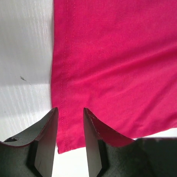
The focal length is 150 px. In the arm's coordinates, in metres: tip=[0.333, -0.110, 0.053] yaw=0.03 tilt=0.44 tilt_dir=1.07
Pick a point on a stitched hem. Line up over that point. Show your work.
Stitched hem: at (65, 76)
Going straight down, the gripper lands at: (60, 97)
Error right in the picture ≈ 0.005 m
Error up in the picture ≈ 0.026 m
Picture right, in the arm's axes = (cos(yaw), sin(yaw)) = (cos(0.03), sin(0.03)) = (1.000, 0.030)
Picture up, in the arm's axes = (-sin(yaw), cos(yaw)) = (-0.030, 1.000)
Move = error right · picture right + error up · picture up = 0.005 · (1.000, 0.030) + 0.026 · (-0.030, 1.000) = (0.004, 0.026) m
Target = tip + move = (0.333, -0.110) + (0.004, 0.026) = (0.337, -0.084) m
Length of the move = √(0.004² + 0.026²) = 0.026 m
Lined up already (within 0.02 m)? 0.026 ≥ 0.02, so no
